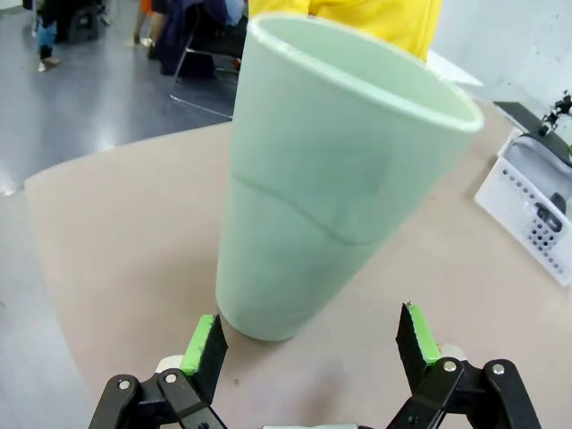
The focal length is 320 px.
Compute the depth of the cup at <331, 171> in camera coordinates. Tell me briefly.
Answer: Depth: 8.9 cm.
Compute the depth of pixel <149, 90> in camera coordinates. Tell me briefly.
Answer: Depth: 221.5 cm.
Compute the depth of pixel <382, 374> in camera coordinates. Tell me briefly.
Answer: Depth: 19.2 cm.
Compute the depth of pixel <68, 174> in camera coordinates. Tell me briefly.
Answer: Depth: 23.2 cm.
